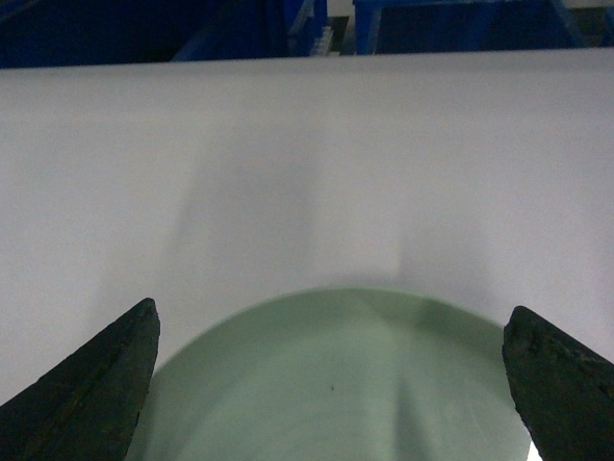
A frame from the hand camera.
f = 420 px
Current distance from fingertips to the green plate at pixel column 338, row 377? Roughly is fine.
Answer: From the fingertips, the distance to the green plate at pixel column 338, row 377 comes to 7 cm.
